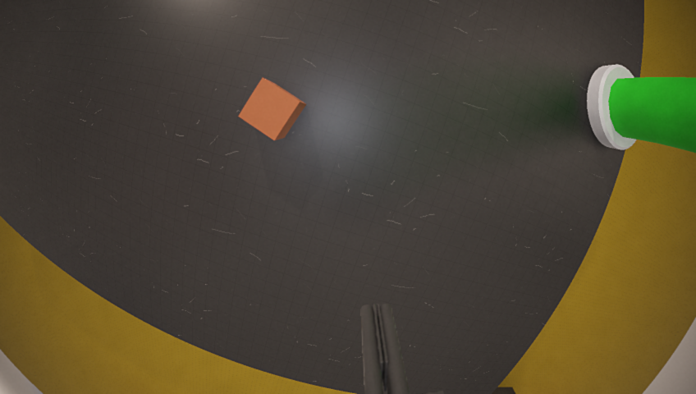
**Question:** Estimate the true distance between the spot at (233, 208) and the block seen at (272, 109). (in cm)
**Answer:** 10 centimetres

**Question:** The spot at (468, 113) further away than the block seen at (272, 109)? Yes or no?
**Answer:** yes

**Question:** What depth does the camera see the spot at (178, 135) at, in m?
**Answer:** The spot at (178, 135) sits about 0.22 metres away.

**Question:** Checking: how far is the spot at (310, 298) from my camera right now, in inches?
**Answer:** Close to 10 inches.

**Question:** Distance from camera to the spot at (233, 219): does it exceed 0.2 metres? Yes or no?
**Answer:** yes

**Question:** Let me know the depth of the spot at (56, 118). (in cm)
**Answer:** About 21 centimetres.

